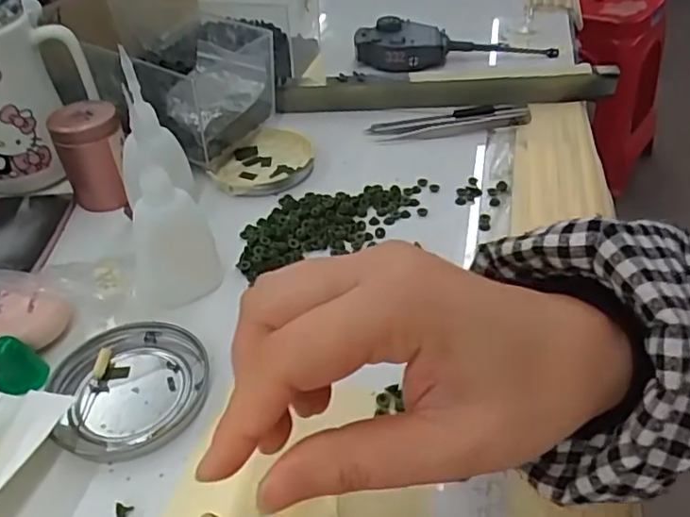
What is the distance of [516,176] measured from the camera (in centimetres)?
42.1

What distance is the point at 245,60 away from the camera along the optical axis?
0.475 meters

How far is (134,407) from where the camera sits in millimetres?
304

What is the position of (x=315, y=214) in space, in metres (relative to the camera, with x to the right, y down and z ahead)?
(-0.019, -0.029, 0.405)

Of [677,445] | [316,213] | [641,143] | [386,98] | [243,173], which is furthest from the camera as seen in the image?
[641,143]

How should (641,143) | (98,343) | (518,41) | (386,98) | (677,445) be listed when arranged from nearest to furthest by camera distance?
1. (677,445)
2. (98,343)
3. (386,98)
4. (518,41)
5. (641,143)

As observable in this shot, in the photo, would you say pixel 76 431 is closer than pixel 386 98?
Yes

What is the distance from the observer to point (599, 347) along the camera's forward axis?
19.7 centimetres

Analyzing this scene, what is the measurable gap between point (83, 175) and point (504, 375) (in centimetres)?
34.3

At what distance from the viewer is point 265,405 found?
0.172 meters

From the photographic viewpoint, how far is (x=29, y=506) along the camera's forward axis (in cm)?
26.7

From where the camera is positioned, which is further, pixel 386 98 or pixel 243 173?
pixel 386 98

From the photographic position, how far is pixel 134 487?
27.3 centimetres

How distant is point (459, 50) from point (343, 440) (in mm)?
489

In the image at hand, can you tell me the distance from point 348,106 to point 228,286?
0.229 m

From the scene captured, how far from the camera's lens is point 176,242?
34.1 centimetres

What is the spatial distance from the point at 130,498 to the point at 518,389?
182 mm

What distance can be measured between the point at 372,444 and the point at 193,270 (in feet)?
0.667

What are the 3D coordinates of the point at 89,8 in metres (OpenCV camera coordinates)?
(-0.237, -0.231, 0.569)

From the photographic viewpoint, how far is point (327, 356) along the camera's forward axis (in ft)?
0.561

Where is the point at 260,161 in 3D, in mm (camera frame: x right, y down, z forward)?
(-64, -74, 469)

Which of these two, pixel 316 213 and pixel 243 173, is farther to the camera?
pixel 243 173

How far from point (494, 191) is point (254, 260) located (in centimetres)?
17.3
